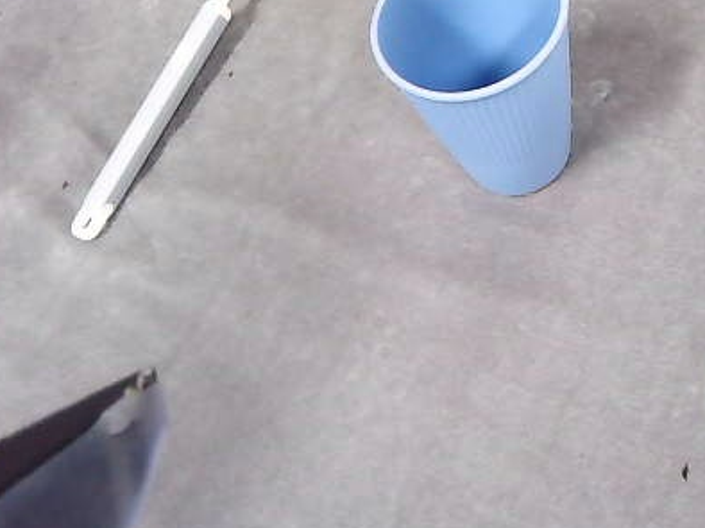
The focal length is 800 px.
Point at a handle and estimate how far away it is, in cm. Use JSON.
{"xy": [213, 15], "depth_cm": 49.3}
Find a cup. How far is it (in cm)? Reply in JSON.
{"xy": [473, 18], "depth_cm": 36.6}
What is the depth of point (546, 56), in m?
0.307
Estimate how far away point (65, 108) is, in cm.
51.4
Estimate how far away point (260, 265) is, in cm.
42.9
